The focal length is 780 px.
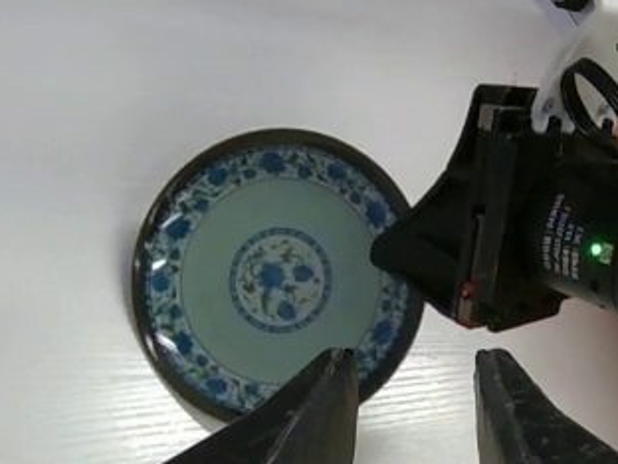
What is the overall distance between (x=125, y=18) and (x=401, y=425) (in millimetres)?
289

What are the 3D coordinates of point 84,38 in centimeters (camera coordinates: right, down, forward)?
(-12.5, -10.9, 47.4)

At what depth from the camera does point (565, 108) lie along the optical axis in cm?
27.8

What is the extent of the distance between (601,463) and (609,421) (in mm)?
404

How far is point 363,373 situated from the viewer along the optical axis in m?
0.393

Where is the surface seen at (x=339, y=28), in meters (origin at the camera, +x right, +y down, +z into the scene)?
(0.023, -0.140, 0.549)

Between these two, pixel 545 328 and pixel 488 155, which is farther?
pixel 545 328

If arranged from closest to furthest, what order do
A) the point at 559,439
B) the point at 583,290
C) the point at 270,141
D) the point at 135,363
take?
the point at 559,439
the point at 583,290
the point at 135,363
the point at 270,141

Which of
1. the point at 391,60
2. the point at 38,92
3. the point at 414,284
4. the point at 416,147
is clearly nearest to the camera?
the point at 414,284

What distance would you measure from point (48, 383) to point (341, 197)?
6.46 inches

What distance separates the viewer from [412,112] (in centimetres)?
53.0

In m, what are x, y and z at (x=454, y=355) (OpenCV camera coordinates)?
(0.084, 0.071, 0.438)

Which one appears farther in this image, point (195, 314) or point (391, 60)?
point (391, 60)

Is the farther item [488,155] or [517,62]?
[517,62]

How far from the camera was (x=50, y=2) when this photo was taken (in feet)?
1.571

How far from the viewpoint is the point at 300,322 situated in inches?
15.82

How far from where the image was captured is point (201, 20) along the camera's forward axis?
510 mm

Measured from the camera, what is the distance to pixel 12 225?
40.1cm

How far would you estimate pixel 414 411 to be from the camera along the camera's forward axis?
41.2cm

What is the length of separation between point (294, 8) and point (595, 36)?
1.011 feet

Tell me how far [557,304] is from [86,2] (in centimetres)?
33.3

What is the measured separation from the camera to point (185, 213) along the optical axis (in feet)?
1.326

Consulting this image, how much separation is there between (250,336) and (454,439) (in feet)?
0.406
